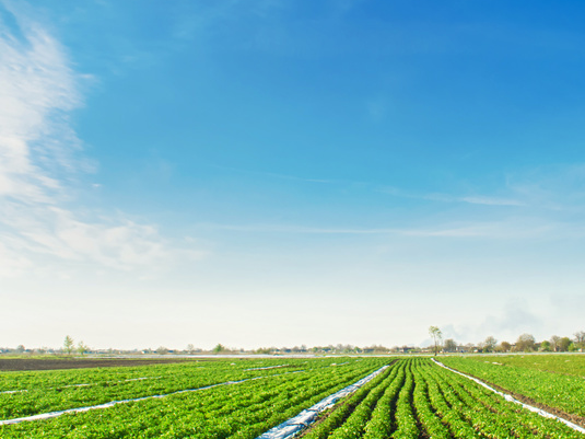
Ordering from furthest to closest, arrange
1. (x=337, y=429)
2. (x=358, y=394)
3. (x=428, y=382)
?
1. (x=428, y=382)
2. (x=358, y=394)
3. (x=337, y=429)

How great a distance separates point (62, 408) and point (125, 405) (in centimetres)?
319

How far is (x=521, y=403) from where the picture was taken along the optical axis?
97.0 ft

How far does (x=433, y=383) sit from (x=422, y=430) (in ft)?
89.4

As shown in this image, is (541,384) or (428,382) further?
(428,382)

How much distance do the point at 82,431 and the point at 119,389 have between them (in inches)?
915

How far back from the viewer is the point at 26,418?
2449cm

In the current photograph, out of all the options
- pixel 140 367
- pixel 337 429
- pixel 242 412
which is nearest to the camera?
pixel 337 429

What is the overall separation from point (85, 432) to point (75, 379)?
3964cm

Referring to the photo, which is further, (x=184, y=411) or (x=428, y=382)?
(x=428, y=382)

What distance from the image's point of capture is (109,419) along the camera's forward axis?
22.4 meters

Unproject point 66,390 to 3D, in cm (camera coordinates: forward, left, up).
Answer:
(3943, 1727, -1349)

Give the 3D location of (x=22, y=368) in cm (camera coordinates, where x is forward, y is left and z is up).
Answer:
(8212, 4264, -2428)

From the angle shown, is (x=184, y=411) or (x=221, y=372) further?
(x=221, y=372)

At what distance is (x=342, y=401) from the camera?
32.2m

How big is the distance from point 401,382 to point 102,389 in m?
28.1

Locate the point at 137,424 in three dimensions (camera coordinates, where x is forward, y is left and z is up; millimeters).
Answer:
(20190, 6104, -8398)

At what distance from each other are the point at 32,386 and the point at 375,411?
3173 cm

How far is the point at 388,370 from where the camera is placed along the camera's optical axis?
234 feet

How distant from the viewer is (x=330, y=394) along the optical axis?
3628cm

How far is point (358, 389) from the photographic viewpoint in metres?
41.1

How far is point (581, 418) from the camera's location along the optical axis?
74.4ft

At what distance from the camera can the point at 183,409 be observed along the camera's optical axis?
25.3 meters
